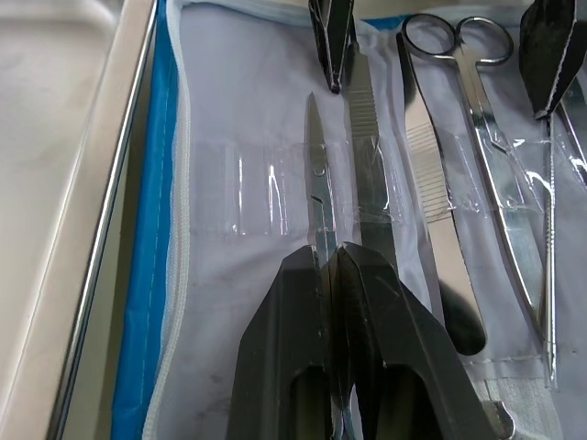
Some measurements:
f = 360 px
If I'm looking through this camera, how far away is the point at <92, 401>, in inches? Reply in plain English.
Looking through the camera, the point at <92, 401> is about 3.6 in away.

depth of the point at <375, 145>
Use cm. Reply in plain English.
The camera is separated from the point at <375, 145> by 12.3 cm.

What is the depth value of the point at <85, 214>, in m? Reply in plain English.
From the viewpoint of this photo, the point at <85, 214> is 0.107 m away.

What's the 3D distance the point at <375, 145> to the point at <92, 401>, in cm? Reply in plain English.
The Euclidean distance from the point at <375, 145> to the point at <92, 401> measures 11.2 cm.

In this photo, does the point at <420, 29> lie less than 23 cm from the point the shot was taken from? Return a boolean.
True

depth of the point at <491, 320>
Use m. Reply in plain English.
The camera is separated from the point at <491, 320> by 0.102 m.

